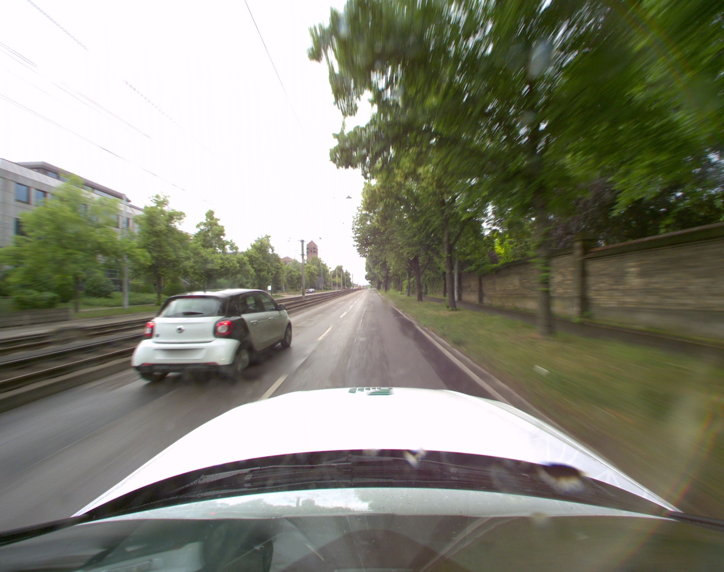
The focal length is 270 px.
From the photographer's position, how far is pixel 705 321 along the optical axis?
603 cm

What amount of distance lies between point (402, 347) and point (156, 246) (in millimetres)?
27400

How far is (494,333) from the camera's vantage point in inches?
282

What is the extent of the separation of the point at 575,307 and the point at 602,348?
5.48 m

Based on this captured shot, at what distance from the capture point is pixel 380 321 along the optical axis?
11343 millimetres

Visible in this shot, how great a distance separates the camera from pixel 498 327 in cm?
788

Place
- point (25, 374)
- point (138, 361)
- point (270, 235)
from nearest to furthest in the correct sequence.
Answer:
point (138, 361), point (25, 374), point (270, 235)

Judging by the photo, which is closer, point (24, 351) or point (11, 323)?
point (24, 351)

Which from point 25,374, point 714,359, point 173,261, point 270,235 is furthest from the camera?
point 270,235

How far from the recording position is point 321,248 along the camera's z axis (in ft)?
107

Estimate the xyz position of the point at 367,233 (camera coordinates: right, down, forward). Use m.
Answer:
(0.04, -3.76, 20.12)

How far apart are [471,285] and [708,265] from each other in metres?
14.1

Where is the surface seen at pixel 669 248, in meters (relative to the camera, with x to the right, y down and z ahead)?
(7.55, -0.88, 6.76)

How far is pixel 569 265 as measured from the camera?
10.2 meters

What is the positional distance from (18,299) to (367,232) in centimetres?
2470

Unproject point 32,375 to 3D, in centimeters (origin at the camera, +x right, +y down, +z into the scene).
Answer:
(-559, 151, 453)

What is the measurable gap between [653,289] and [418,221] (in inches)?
362

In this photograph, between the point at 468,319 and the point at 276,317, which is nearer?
the point at 276,317

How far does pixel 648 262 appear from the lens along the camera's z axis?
730cm

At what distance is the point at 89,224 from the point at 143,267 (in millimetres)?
5446

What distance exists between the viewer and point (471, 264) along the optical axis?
20178mm

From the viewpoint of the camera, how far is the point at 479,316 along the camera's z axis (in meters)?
10.4

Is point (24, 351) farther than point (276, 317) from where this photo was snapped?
Yes
